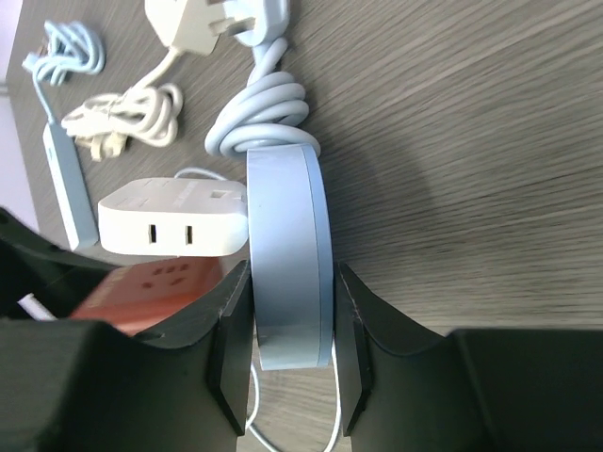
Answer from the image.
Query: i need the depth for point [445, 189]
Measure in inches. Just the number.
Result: 6
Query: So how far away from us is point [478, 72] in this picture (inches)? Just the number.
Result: 6
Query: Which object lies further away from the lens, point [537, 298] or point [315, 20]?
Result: point [315, 20]
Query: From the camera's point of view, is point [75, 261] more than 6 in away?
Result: yes
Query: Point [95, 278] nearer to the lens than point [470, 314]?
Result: no
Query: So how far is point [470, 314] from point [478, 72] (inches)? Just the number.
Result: 4
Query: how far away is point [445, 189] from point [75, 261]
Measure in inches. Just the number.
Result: 8
